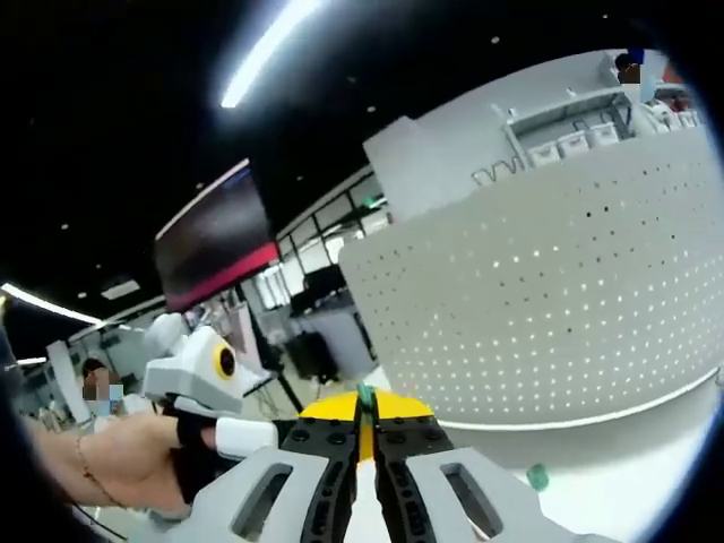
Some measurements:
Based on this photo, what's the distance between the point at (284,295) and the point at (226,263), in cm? about 502.0 cm
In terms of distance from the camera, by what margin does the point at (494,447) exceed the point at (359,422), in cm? about 19.0 cm
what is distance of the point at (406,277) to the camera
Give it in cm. about 33.5 cm
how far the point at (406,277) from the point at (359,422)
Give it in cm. about 26.9 cm
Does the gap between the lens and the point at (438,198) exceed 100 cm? yes
